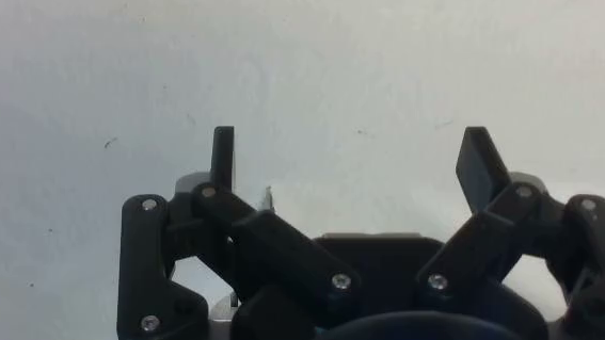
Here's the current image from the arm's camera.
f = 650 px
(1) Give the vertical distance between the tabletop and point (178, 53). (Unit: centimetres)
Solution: 0.0
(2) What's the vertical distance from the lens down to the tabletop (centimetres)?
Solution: 49.7
